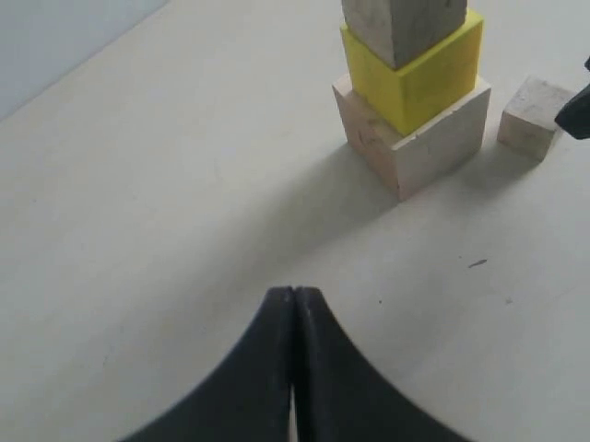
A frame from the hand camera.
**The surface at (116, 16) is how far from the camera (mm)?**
The camera is 557 millimeters from the surface at (116, 16).

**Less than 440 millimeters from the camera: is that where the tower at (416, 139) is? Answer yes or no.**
Yes

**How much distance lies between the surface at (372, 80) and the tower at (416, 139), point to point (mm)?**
It's about 51 millimeters.

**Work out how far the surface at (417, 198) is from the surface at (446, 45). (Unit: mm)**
143 millimeters

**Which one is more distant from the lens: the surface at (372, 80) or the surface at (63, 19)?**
The surface at (63, 19) is deeper.

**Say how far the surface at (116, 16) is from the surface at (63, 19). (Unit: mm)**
Straight line: 61 millimeters.

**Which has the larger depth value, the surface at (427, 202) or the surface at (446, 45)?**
The surface at (427, 202) is further away.

